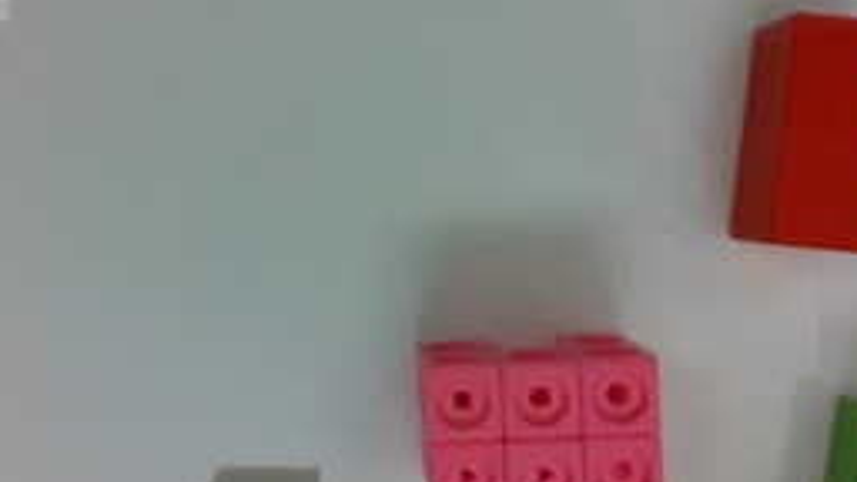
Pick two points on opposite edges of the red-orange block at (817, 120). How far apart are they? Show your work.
Actual span ≈ 5.8 cm
Endpoints: (803, 247), (830, 17)
Span in the image = √((830 − 803)² + (247 − 17)²) = 232 px
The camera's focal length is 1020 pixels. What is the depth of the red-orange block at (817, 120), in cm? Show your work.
Depth = focal length × actual span / span in the image = 1020 × 5.8 / 232 = 25.5 cm
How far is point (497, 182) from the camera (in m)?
0.293
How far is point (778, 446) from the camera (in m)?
0.296
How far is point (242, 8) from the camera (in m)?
0.291
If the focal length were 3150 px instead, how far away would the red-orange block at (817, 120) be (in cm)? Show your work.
Depth = focal length × actual span / span in the image = 3150 × 5.8 / 232 = 78.8 cm
